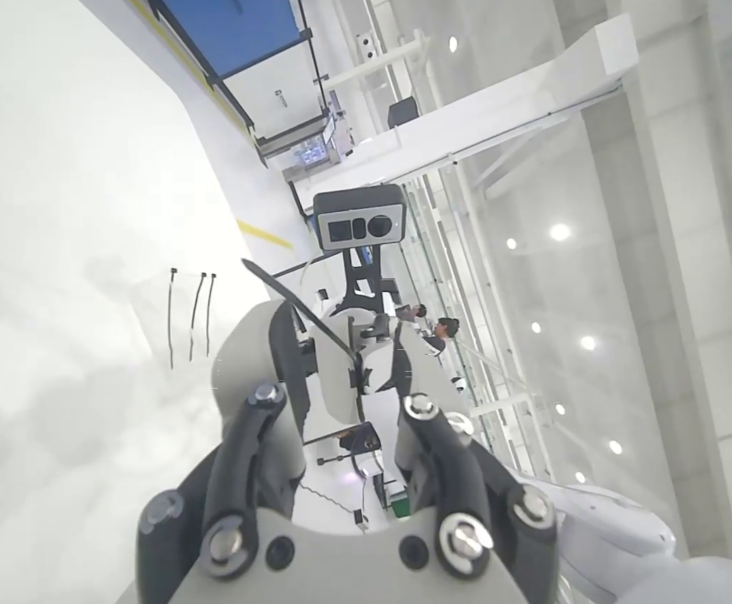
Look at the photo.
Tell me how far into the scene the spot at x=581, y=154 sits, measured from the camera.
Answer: 139.1 inches
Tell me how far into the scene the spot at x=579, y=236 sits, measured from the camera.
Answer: 148.5 inches
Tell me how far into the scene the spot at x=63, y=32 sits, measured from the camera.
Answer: 12.7 inches
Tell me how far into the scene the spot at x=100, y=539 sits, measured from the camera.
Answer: 6.8 inches
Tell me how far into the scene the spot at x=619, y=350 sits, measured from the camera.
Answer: 142.1 inches
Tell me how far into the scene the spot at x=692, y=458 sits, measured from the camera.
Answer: 119.7 inches
